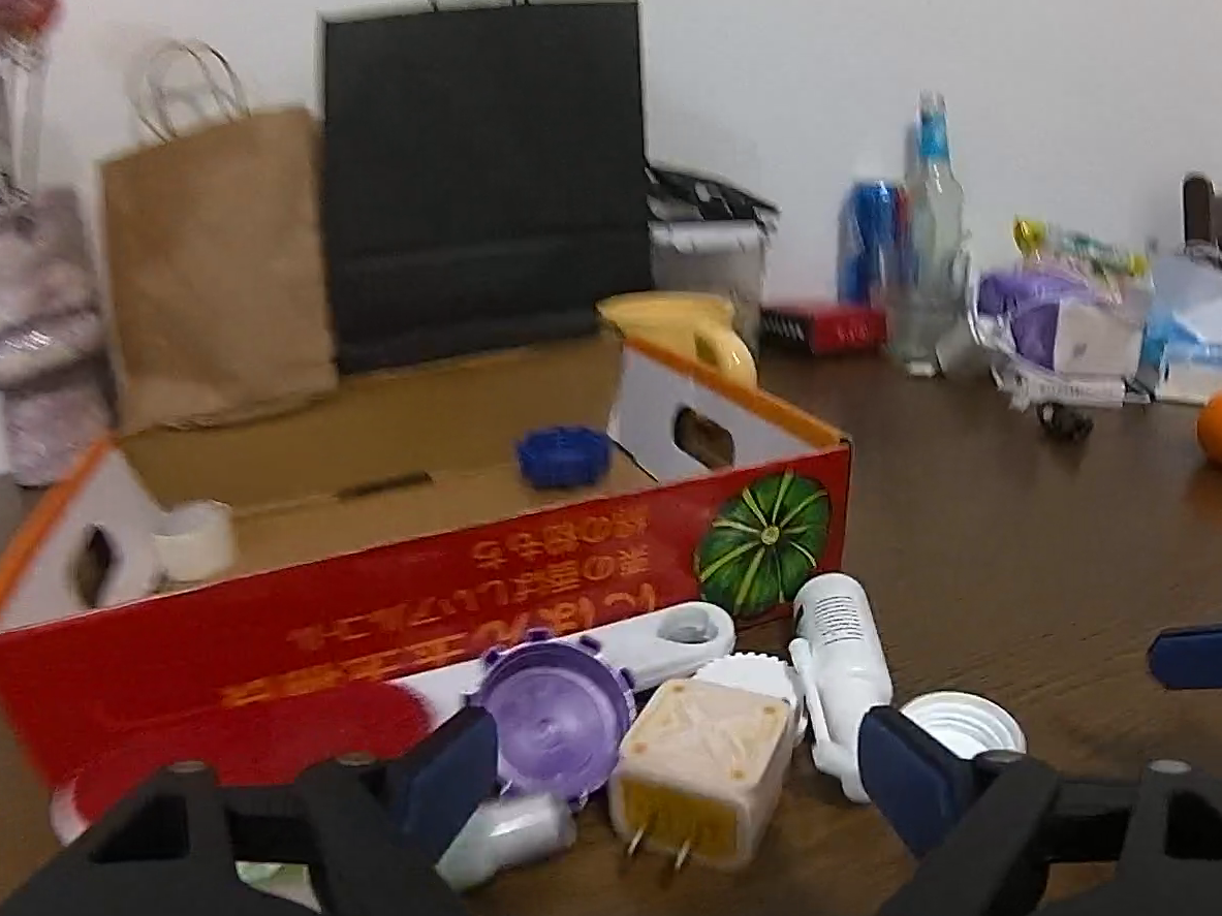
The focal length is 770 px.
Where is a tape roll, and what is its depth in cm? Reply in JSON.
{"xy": [197, 533], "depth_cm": 34.0}
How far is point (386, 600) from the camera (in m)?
0.230
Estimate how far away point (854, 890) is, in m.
0.190
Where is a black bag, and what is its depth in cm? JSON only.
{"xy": [484, 188], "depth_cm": 53.5}
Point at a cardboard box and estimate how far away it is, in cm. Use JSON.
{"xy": [438, 570], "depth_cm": 23.4}
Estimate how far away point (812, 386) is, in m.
0.614
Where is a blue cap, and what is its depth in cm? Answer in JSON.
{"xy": [559, 459], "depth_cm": 42.6}
